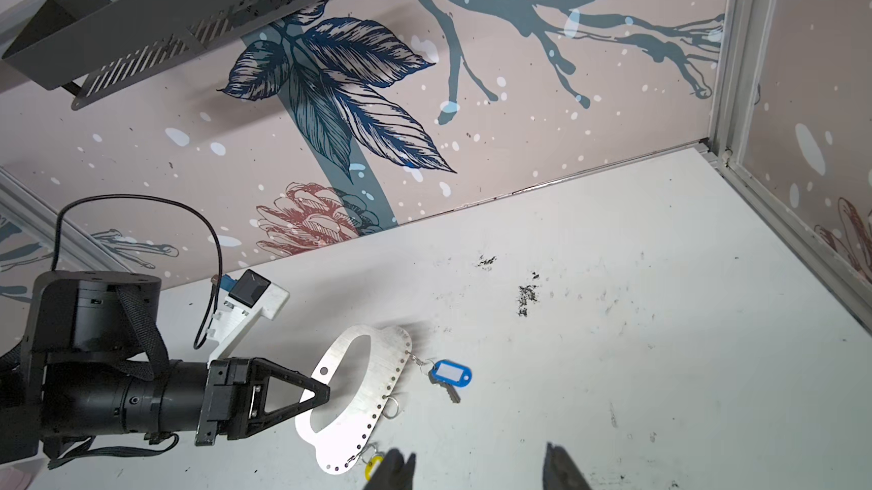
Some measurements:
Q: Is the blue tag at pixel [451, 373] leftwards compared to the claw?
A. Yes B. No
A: A
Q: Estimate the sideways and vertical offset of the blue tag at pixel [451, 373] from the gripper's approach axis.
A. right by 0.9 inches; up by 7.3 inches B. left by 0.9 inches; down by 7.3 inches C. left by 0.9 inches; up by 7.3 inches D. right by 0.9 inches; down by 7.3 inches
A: B
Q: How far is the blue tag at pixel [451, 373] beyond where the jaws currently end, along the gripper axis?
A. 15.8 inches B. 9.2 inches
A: B
